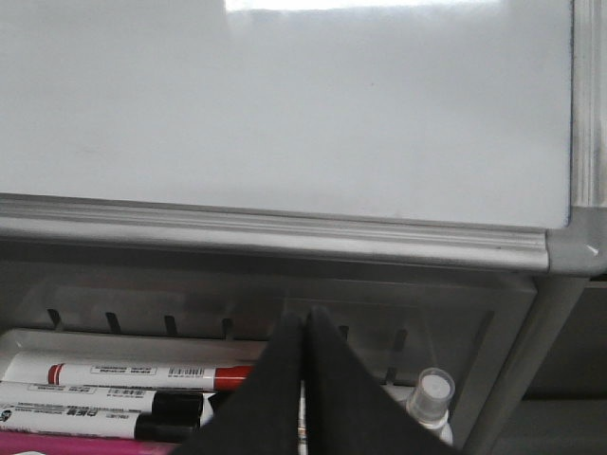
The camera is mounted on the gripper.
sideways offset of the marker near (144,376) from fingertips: left by 10.5 cm
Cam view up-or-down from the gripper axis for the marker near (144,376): down
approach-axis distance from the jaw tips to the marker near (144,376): 15.4 cm
